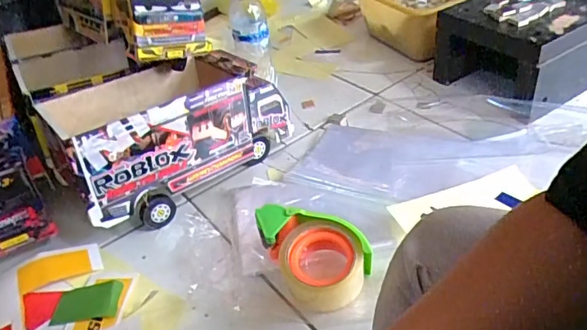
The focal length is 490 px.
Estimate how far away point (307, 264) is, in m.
0.547
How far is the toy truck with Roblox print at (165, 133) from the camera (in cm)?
72.3
